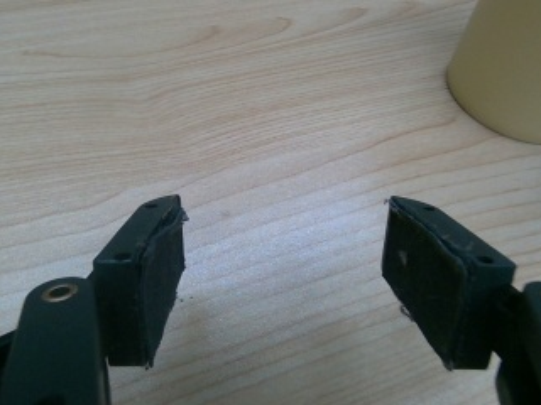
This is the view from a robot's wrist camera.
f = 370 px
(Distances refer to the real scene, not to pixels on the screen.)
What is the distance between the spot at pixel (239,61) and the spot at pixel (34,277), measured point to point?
0.134 m
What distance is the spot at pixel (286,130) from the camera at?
0.164 m
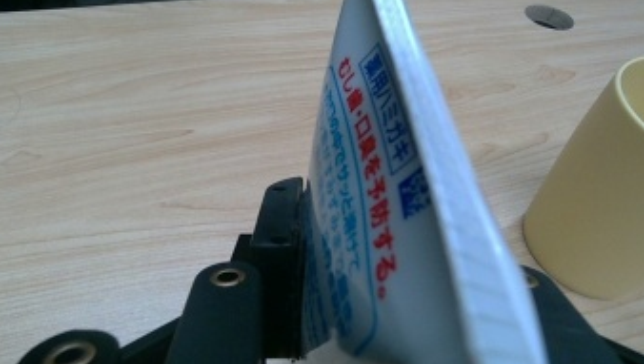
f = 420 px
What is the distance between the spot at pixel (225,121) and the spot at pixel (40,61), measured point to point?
0.153 m
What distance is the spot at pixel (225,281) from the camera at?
0.081 m
